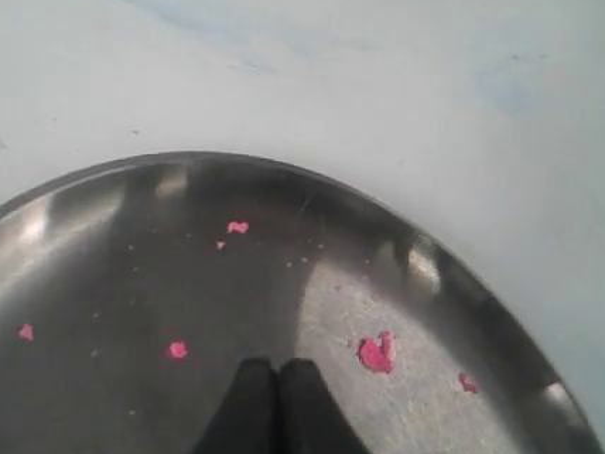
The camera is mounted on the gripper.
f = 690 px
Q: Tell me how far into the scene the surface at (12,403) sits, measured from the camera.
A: It's about 0.166 m away.
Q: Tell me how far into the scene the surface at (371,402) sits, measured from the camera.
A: It's about 0.231 m away.
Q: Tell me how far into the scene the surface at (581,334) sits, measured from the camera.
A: It's about 0.326 m away.
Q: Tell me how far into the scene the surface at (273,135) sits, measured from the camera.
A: It's about 0.275 m away.
